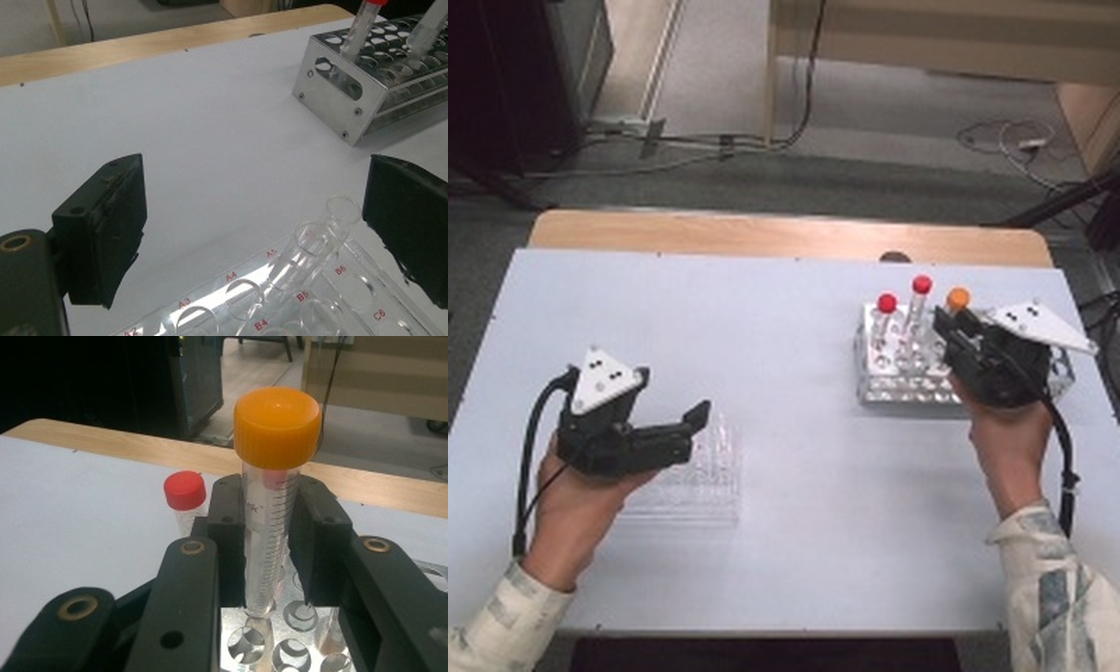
**Find the depth of the point at (21, 386). A rough figure will do. Tell me briefly.**
It's about 1.2 metres away.

**Estimate how far from the lens the point at (286, 353) is. A rough figure will do. Tell me briefly.**
3.3 metres.

**camera to the point at (314, 472) distance pls
A rough figure will do. Tell me briefly.**
Roughly 0.4 metres.

**Depth of the point at (196, 403) from the viewer? A rough figure will do. Tell me briefly.**
About 1.7 metres.

**the depth at the point at (239, 382)? A rough figure will do. Tell me briefly.**
Depth: 2.6 metres.

**Which one is more distant from the lens: the orange cap at (275, 420) or the point at (350, 410)? Tell me briefly.**
That's the point at (350, 410).

**Please determine how far apart the point at (350, 410) and the orange cap at (275, 420) are. A rough figure will do. Tell me briefly.**
Close to 2.4 metres.

